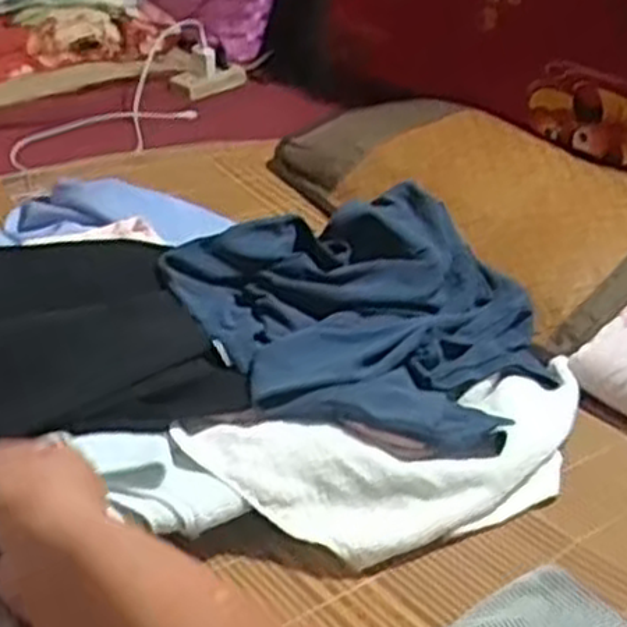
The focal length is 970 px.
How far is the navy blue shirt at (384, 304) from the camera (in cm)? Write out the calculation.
Edge pixels: (176, 296), (529, 296)
Real size: about 32.9 cm
Size in pixels = 529 - 176 = 353 px
Distance from the camera = focal length * real size / size in pixels = 970 * 32.9 / 353 = 90.4 cm
